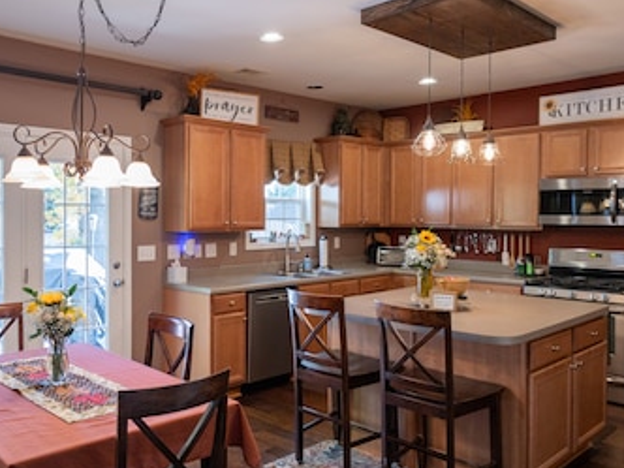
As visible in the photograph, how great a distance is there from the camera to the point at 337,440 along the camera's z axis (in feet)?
12.9

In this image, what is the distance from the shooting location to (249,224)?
207 inches

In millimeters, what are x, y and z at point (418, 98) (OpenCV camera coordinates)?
(1098, -1470, 6523)

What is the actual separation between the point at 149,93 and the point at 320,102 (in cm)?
234

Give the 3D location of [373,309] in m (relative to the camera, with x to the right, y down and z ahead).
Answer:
(0.35, 0.46, 3.66)

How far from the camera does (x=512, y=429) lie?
127 inches

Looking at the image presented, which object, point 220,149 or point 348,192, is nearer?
point 220,149

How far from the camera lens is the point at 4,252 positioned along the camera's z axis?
12.0ft

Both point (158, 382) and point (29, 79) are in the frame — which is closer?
point (158, 382)

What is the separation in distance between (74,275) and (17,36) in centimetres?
177

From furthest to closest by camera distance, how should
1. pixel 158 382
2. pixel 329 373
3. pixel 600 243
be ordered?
1. pixel 600 243
2. pixel 329 373
3. pixel 158 382

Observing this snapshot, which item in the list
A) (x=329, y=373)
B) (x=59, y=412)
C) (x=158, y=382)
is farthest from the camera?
(x=329, y=373)

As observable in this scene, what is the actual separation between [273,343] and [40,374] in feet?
8.83

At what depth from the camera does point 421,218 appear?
664 centimetres

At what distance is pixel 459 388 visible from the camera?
3.14 meters

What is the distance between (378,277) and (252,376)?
6.41 feet

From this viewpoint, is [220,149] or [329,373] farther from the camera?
[220,149]

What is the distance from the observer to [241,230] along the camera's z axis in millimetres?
5201

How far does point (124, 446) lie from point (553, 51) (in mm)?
4384

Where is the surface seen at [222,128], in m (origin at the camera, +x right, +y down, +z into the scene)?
(-0.79, -0.91, 4.93)

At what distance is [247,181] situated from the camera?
519cm

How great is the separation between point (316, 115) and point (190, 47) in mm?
2346

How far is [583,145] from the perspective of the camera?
560cm
